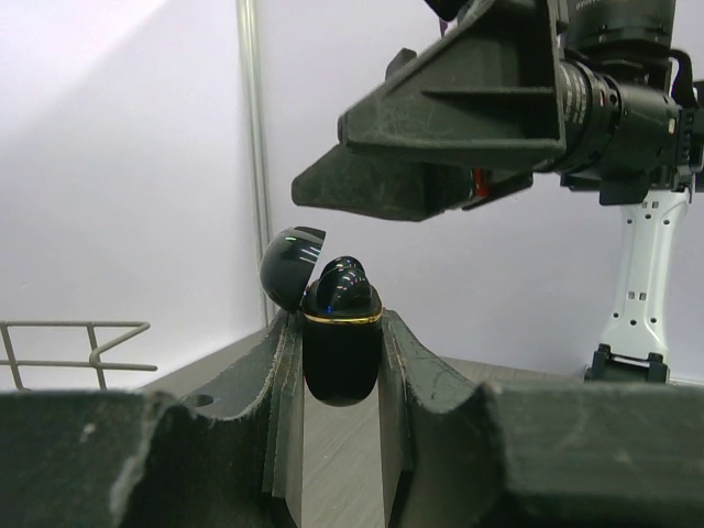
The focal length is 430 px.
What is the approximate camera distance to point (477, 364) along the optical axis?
817mm

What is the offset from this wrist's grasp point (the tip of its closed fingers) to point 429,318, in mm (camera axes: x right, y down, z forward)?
(161, 89, 742)

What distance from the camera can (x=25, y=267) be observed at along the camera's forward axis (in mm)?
634

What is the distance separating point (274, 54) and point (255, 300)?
577 mm

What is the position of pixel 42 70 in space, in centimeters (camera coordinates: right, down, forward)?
(-46.1, -29.0, 63.4)

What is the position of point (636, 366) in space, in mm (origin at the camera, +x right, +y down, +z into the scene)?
(295, 104, 444)

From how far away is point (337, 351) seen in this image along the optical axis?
4.66 inches

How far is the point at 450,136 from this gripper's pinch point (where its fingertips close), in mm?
74

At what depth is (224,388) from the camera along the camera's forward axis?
80 mm

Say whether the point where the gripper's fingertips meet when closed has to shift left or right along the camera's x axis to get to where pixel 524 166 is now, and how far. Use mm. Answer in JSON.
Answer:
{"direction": "right", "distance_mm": 67}

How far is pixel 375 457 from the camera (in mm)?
549

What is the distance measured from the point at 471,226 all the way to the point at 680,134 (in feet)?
1.88

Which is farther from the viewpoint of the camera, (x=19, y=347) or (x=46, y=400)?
(x=19, y=347)

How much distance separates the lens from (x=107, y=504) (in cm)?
3.1

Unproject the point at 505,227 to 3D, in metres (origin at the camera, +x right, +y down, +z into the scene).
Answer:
(0.281, -0.072, 0.794)

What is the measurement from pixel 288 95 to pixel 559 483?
40.68 inches

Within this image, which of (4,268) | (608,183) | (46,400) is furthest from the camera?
(4,268)

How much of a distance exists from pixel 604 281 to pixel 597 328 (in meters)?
0.09

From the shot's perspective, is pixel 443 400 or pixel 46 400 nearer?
pixel 46 400

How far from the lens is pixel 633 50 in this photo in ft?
0.75

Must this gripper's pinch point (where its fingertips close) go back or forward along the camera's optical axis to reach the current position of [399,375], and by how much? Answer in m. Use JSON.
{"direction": "back", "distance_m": 0.061}

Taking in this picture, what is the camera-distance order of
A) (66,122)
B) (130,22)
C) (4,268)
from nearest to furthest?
(4,268), (66,122), (130,22)

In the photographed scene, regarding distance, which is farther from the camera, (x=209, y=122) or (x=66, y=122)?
(x=209, y=122)

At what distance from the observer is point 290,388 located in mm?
95

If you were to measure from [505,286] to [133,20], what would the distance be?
82.3 centimetres

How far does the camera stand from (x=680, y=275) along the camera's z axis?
68.9 cm

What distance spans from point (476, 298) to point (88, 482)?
0.85 meters
